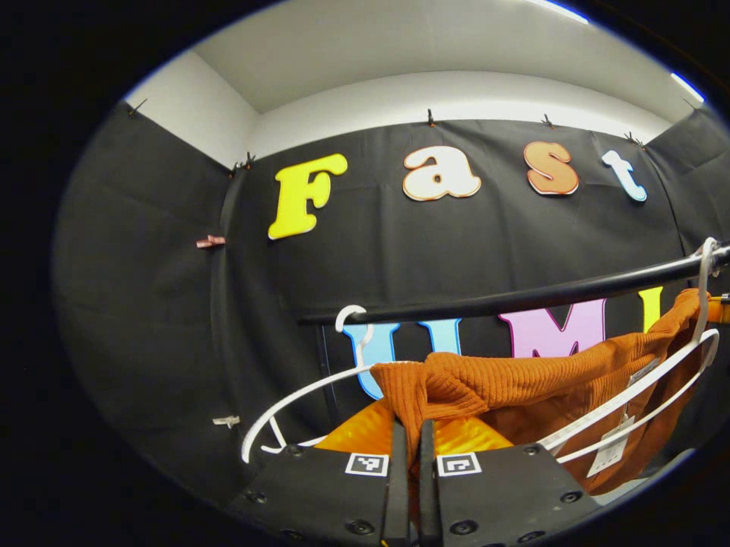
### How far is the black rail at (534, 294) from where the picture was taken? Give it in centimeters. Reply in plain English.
The black rail at (534, 294) sits 14.6 centimeters from the camera.

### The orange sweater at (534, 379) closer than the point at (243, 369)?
Yes

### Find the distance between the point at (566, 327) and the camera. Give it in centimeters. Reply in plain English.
From where the picture was taken, the point at (566, 327) is about 45.1 centimeters away.

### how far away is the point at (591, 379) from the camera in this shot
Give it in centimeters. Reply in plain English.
The point at (591, 379) lies at roughly 10.4 centimeters from the camera.

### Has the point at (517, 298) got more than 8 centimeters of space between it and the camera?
Yes

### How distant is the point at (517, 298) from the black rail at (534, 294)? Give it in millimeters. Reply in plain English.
Measured in 3D, the distance from the black rail at (534, 294) to the point at (517, 298) is 14 millimeters.

